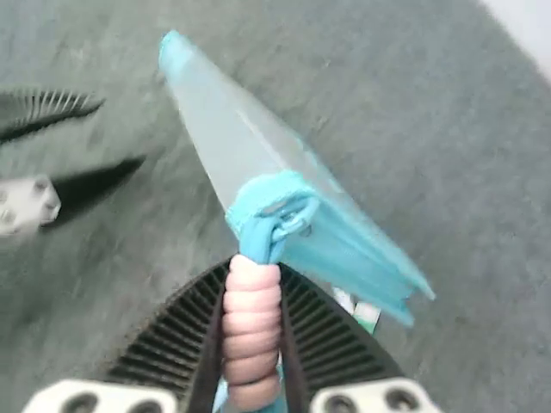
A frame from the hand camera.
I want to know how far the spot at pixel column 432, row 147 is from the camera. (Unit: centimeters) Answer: 37.0 centimeters
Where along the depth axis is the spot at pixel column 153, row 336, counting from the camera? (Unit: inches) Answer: 3.6 inches
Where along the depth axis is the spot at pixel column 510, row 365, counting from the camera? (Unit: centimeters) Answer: 35.3 centimeters
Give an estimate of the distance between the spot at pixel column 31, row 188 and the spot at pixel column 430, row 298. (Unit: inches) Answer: 12.3 inches
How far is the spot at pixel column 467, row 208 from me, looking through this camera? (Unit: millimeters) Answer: 368 millimeters
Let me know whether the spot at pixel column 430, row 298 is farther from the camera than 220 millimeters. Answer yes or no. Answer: yes
